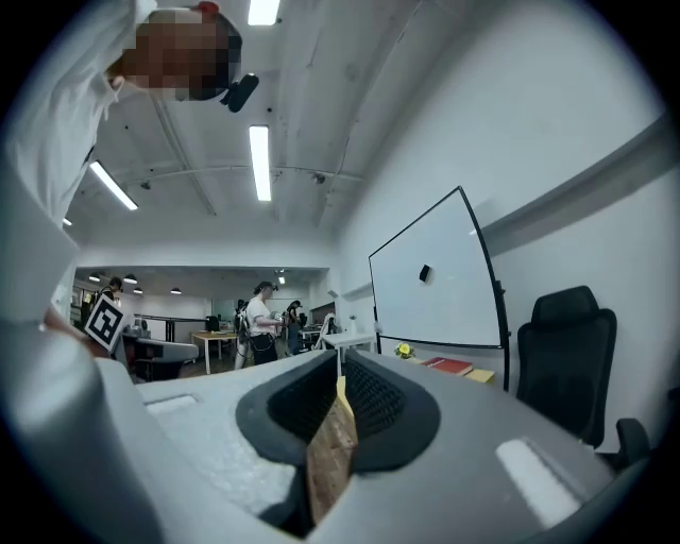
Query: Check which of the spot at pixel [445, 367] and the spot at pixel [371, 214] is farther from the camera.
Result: The spot at pixel [371, 214] is further.
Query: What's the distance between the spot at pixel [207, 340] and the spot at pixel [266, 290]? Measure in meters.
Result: Close to 1.64 m.
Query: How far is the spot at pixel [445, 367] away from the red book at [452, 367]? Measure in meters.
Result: Straight line: 0.03 m.
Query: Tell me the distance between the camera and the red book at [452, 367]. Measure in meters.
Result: It's about 0.63 m away.
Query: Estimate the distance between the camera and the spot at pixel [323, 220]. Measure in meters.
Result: I'd say 3.70 m.
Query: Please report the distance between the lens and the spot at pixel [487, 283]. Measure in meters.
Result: Around 0.65 m.
